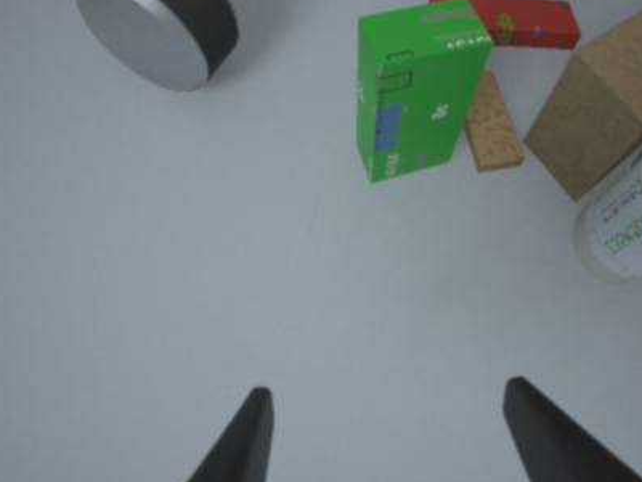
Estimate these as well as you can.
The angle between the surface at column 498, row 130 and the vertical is 90°.
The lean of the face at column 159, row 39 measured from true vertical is 0°.
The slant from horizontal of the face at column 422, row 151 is 90°.
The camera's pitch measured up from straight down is 19°.
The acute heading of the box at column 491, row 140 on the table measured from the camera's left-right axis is 81°.
